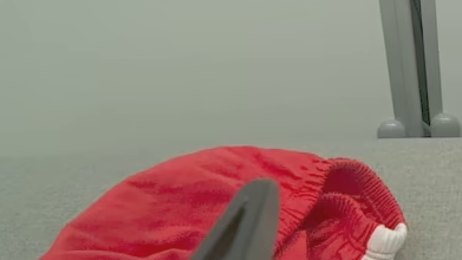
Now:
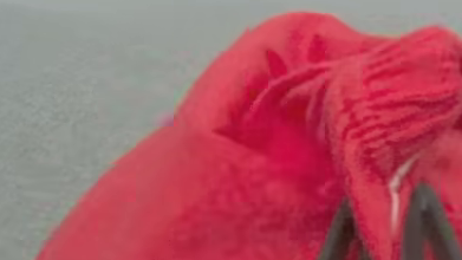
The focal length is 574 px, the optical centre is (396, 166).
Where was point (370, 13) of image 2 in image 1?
[292, 125]
